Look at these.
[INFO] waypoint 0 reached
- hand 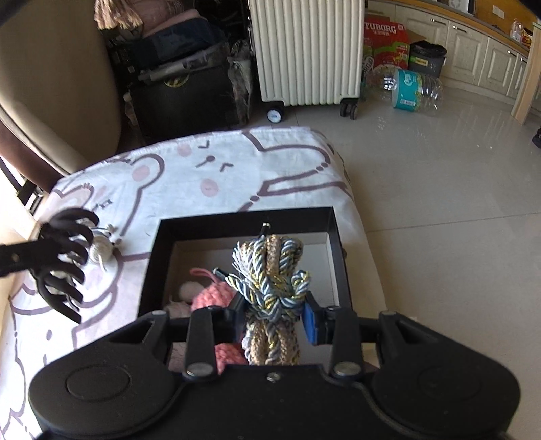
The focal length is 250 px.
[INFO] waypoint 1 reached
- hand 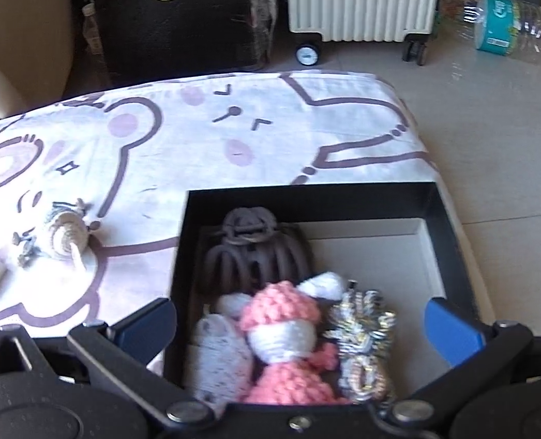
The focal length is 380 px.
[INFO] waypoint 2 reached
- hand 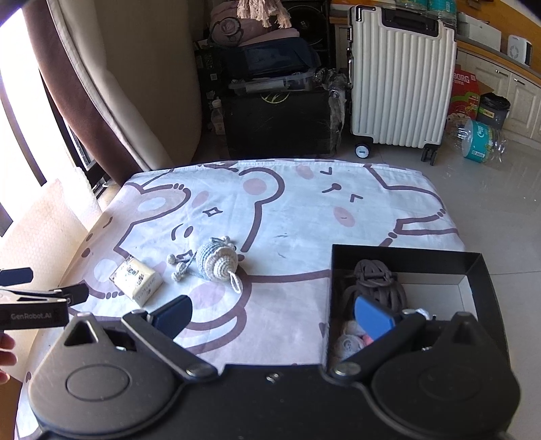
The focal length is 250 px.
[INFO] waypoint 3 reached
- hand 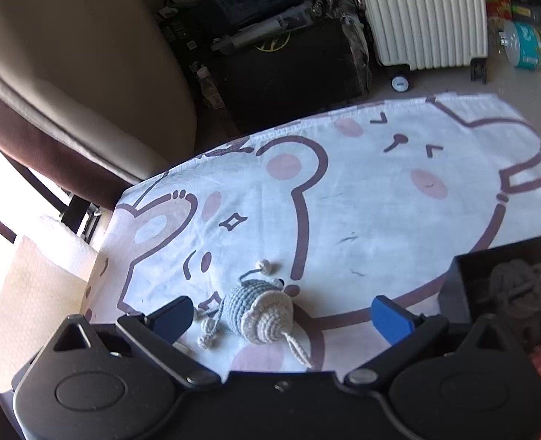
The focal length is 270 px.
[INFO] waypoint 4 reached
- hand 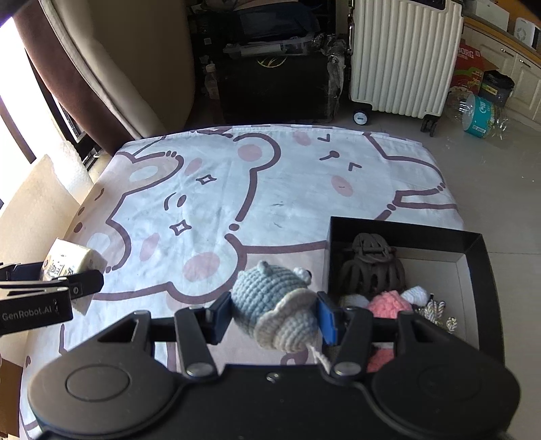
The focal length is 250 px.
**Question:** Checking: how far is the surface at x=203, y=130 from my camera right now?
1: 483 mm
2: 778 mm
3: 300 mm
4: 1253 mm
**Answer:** 1

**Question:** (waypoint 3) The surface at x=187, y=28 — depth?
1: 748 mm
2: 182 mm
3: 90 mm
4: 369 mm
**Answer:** 1

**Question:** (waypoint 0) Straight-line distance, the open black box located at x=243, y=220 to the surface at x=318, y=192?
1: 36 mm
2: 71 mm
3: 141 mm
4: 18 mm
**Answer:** 3

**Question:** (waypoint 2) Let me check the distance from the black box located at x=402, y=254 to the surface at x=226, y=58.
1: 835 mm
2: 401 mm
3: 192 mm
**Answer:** 1

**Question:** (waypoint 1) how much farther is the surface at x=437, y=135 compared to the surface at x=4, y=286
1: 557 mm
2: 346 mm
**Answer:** 2

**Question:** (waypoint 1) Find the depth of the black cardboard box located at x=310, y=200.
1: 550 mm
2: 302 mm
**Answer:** 2

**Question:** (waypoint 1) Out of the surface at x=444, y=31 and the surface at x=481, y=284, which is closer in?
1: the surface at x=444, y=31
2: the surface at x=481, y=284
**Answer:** 2

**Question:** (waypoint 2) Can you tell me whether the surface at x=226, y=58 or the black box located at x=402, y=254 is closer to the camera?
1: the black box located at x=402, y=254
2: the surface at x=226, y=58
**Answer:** 1

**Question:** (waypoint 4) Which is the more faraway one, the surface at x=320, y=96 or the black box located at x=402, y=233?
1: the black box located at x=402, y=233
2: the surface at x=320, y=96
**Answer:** 2

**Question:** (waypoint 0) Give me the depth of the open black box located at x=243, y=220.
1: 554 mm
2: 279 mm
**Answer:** 2

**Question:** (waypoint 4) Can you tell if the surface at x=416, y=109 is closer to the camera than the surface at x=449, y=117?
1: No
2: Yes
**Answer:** 2

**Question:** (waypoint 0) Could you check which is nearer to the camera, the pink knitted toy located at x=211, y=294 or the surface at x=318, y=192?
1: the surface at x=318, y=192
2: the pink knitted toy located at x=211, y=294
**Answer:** 2

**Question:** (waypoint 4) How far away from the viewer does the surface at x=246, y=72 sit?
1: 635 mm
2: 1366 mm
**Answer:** 1

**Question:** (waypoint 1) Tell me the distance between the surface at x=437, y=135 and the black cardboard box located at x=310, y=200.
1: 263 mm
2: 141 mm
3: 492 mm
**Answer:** 3

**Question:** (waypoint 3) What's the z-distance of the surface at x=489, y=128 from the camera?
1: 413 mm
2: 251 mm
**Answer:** 2

